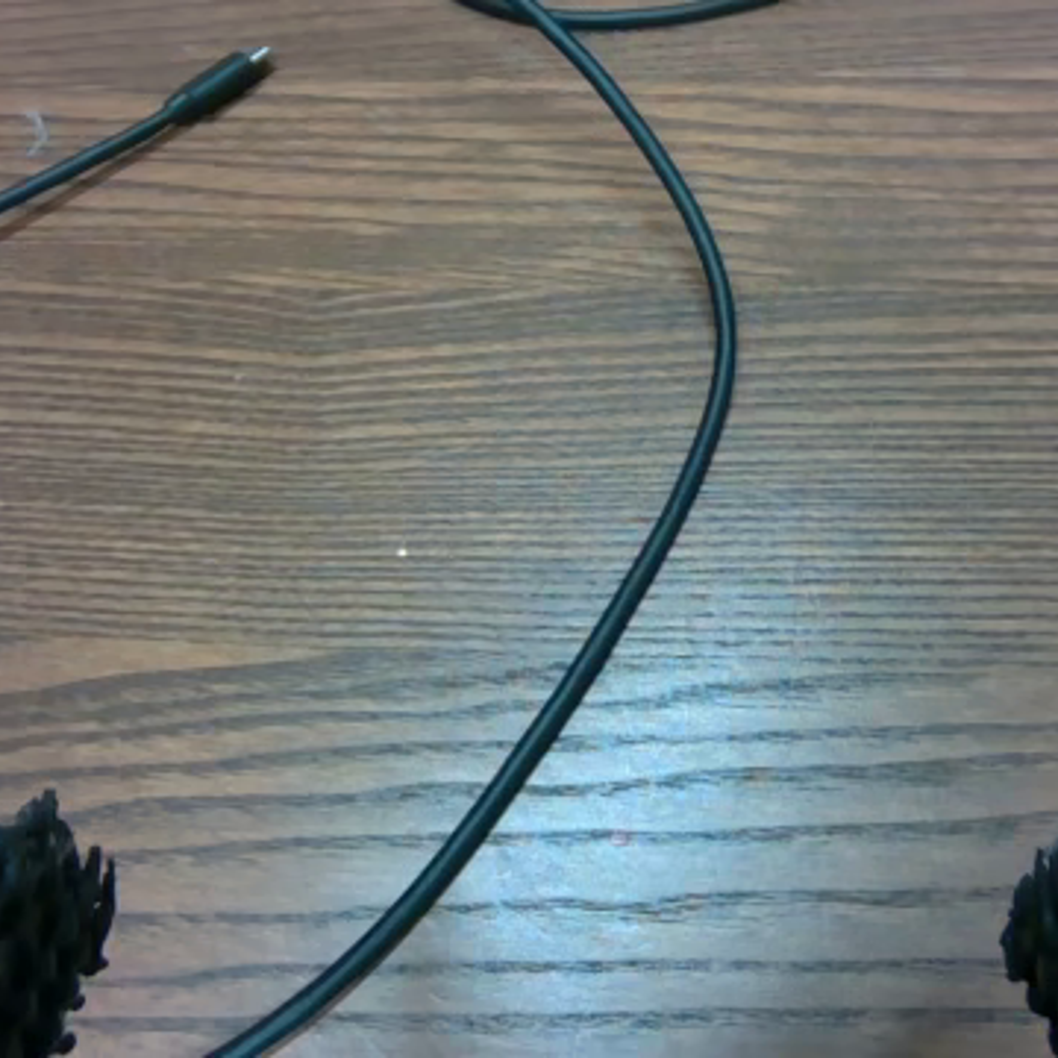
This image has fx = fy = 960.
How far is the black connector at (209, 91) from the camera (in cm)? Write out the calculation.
Actual span ≈ 3.2 cm
Edges: (172, 117), (268, 53)
Apparent span = √((268 − 172)² + (117 − 53)²) = 115 px
Depth = focal length × actual span ÷ apparent span = 960 × 3.2 ÷ 115 = 26.7 cm
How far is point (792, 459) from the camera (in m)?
0.20
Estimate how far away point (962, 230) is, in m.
0.23
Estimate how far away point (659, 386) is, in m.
0.21
